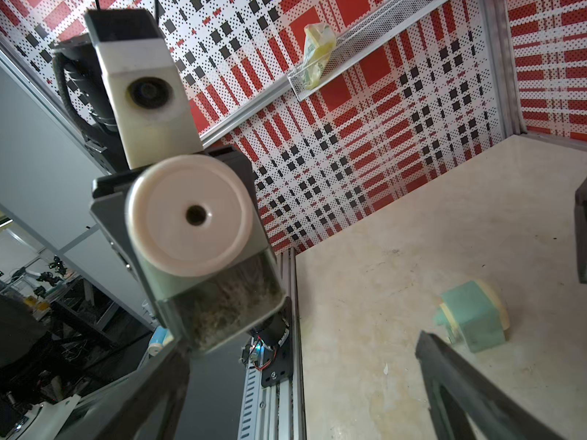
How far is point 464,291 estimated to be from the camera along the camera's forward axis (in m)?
0.351

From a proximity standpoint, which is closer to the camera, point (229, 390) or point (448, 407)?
point (448, 407)

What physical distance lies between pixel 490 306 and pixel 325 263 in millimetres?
414

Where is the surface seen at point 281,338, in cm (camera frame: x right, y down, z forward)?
(-2.5, 24.4, 54.9)

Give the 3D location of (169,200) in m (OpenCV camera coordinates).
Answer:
(-0.049, -0.007, 0.098)

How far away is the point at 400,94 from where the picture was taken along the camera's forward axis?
659mm

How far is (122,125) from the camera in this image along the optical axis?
0.129 metres

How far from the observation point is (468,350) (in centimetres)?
36.7

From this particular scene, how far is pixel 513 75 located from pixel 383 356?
72.8 cm

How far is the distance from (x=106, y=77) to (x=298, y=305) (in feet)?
1.936

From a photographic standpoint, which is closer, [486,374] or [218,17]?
[486,374]

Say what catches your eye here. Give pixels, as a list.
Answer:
- clear tray (228, 304)

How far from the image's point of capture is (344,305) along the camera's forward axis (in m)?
0.551

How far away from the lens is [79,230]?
80.1 cm

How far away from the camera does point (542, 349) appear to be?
0.321 m

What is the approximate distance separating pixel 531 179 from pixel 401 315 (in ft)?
1.347

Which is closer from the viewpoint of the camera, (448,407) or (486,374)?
(448,407)

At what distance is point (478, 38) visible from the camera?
0.606 metres
